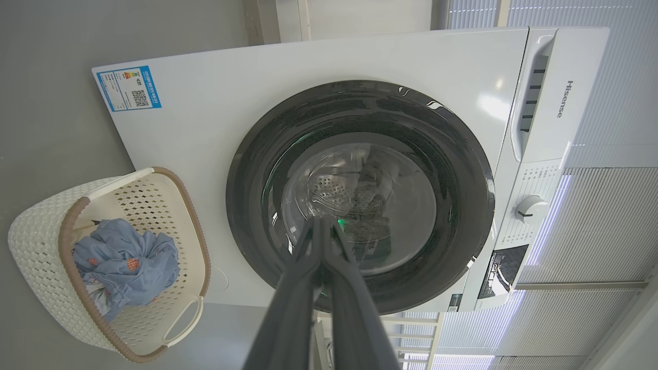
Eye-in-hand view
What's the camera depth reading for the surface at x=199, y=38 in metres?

0.718

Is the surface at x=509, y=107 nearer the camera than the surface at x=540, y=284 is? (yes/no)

yes

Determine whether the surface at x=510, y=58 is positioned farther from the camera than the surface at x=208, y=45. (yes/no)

no

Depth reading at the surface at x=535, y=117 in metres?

0.369

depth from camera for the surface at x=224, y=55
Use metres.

0.363

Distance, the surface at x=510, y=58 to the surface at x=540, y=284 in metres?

1.916

